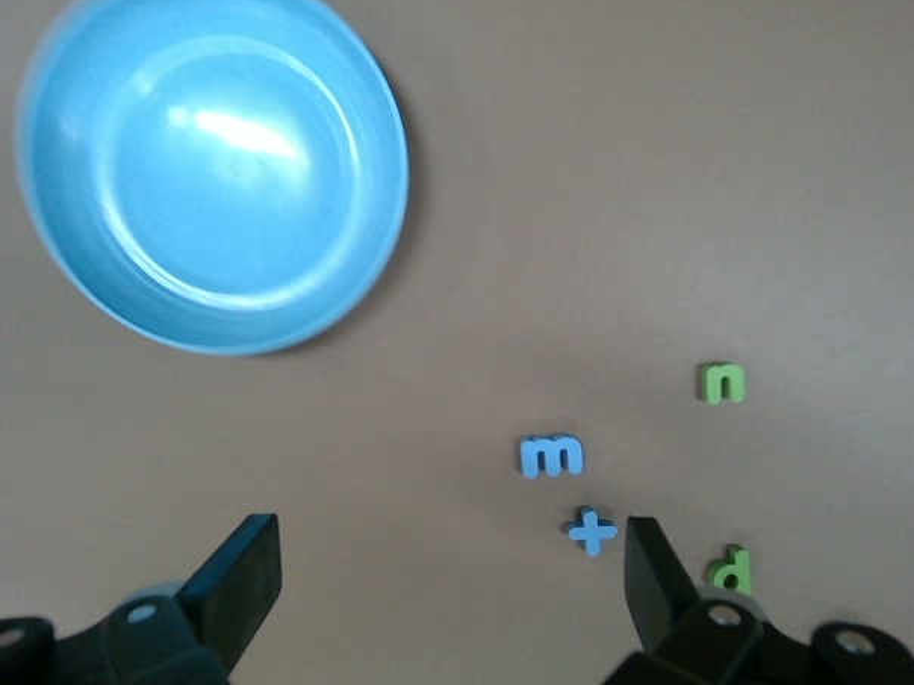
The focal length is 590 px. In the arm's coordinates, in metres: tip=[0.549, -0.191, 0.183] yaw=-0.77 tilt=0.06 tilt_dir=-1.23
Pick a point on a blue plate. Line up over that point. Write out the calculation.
Blue plate: at (214, 147)
Spot straight below the gripper: (456, 396)
Error right in the picture ≈ -0.128 m
Error up in the picture ≈ 0.146 m
Picture right, in the arm's axes = (cos(yaw), sin(yaw)) = (cos(-0.77), sin(-0.77)) = (0.718, -0.696)
Picture up, in the arm's axes = (-sin(yaw), cos(yaw)) = (0.696, 0.718)
Move = error right × picture right + error up × picture up = -0.128 × (0.718, -0.696) + 0.146 × (0.696, 0.718) = (0.010, 0.194) m
Target = tip + move = (0.549, -0.191) + (0.010, 0.194) = (0.559, 0.003) m
Length of the move = √(0.010² + 0.194²) = 0.194 m
Already lined up (within 0.02 m)? 0.194 ≥ 0.02, so no
